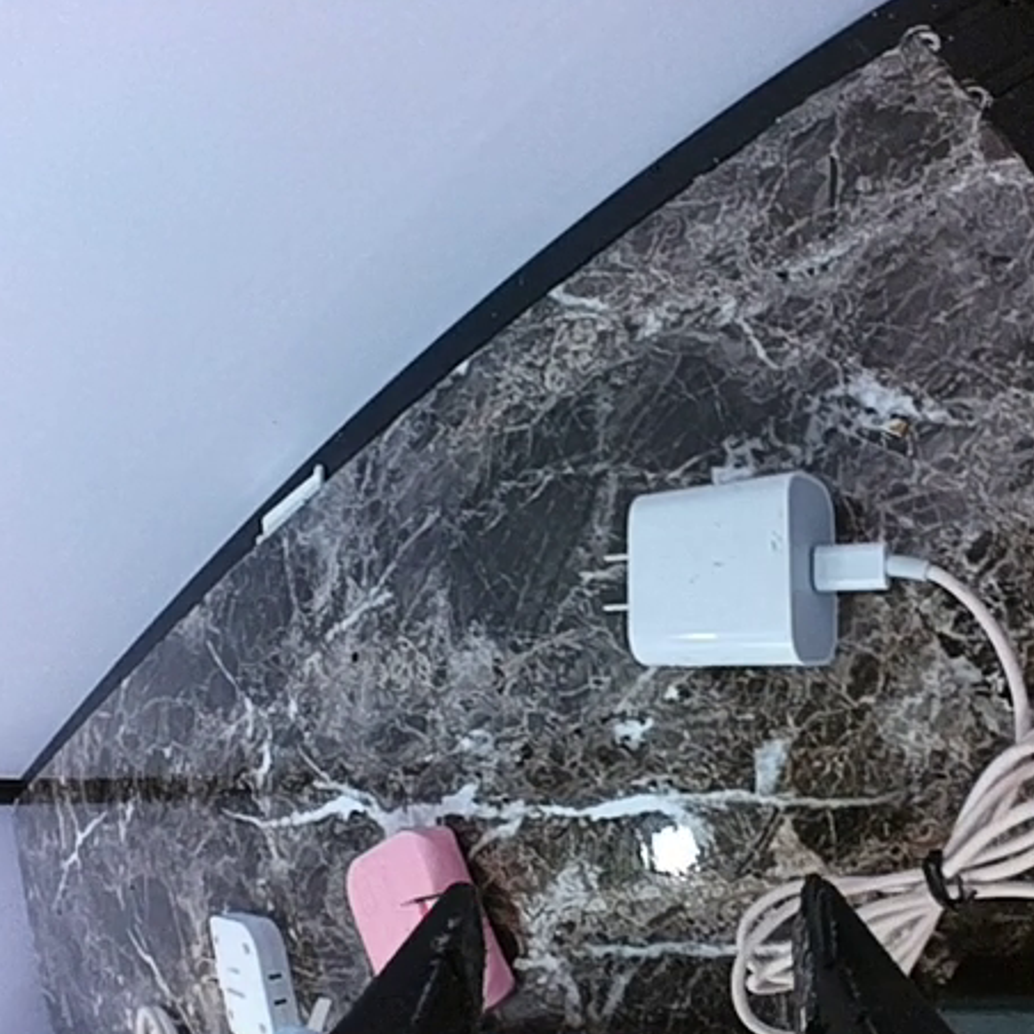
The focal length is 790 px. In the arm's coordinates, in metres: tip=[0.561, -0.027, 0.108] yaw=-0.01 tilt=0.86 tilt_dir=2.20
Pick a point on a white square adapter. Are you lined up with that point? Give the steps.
White square adapter: at (719, 554)
Going straight down, the gripper lands at: (867, 813)
Gap right in the image ≈ -0.024 m
Gap up in the image ≈ 0.060 m
Image right, in the arm's axes = (cos(yaw), sin(yaw)) = (cos(-0.01), sin(-0.01)) = (1.000, -0.010)
Image up, in the arm's axes = (-sin(yaw), cos(yaw)) = (0.010, 1.000)
Move = gap right · image right + gap up · image up = -0.024 · (1.000, -0.010) + 0.060 · (0.010, 1.000) = (-0.023, 0.060) m
Target = tip + move = (0.561, -0.027) + (-0.023, 0.060) = (0.538, 0.033) m
Length of the move = √((-0.023)² + 0.060²) = 0.064 m
Lined up (within 0.02 m)? 0.064 ≥ 0.02, so no
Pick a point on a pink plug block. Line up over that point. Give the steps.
Pink plug block: at (399, 879)
Going straight down, the gripper lands at: (867, 813)
Gap right in the image ≈ -0.151 m
Gap up in the image ≈ -0.036 m
Image right, in the arm's axes = (cos(yaw), sin(yaw)) = (cos(-0.01), sin(-0.01)) = (1.000, -0.010)
Image up, in the arm's axes = (-sin(yaw), cos(yaw)) = (0.010, 1.000)
Move = gap right · image right + gap up · image up = -0.151 · (1.000, -0.010) + (-0.036) · (0.010, 1.000) = (-0.151, -0.034) m
Target = tip + move = (0.561, -0.027) + (-0.151, -0.034) = (0.410, -0.061) m
Length of the move = √((-0.151)² + (-0.034)²) = 0.155 m
Already lined up (within 0.02 m)? 0.155 ≥ 0.02, so no
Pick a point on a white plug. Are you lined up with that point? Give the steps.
White plug: at (252, 966)
Going straight down, the gripper lands at: (867, 813)
Gap right in the image ≈ -0.270 m
Gap up in the image ≈ -0.106 m
Image right, in the arm's axes = (cos(yaw), sin(yaw)) = (cos(-0.01), sin(-0.01)) = (1.000, -0.010)
Image up, in the arm's axes = (-sin(yaw), cos(yaw)) = (0.010, 1.000)
Move = gap right · image right + gap up · image up = -0.270 · (1.000, -0.010) + (-0.106) · (0.010, 1.000) = (-0.271, -0.103) m
Target = tip + move = (0.561, -0.027) + (-0.271, -0.103) = (0.290, -0.130) m
Length of the move = √((-0.271)² + (-0.103)²) = 0.290 m
Lined up (within 0.02 m)? 0.290 ≥ 0.02, so no
